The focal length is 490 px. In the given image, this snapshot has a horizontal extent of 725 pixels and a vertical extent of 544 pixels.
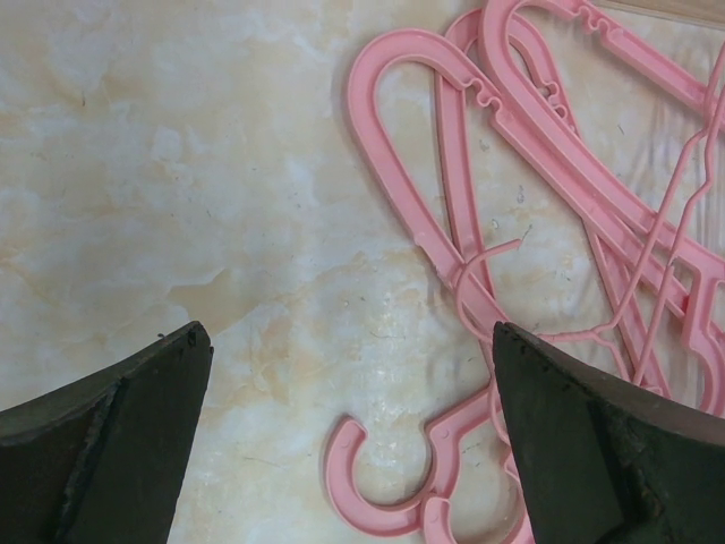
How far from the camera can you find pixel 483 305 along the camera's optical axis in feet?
0.932

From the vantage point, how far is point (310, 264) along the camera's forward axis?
0.255 m

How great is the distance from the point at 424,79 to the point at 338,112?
0.056 m

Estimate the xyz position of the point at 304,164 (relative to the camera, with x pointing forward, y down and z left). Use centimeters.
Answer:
(25.3, -5.5, 3.0)

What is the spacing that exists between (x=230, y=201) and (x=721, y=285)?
0.345 m

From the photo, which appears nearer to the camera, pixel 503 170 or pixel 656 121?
pixel 503 170

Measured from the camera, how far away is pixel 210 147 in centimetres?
23.7

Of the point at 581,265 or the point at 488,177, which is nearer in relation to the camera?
the point at 488,177

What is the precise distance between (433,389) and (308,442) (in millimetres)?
76

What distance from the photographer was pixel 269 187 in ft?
0.810

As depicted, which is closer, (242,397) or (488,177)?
(242,397)

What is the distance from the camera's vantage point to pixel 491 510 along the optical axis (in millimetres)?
292

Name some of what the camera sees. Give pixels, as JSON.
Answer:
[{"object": "thick hanger hook", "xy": [352, 504]}]

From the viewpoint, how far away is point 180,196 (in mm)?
233

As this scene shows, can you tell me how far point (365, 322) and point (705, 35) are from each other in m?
0.318

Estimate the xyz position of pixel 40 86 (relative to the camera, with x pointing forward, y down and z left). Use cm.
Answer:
(21.3, -8.3, 14.4)

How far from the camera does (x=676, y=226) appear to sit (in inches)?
13.37

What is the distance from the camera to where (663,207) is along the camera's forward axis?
1.079 feet
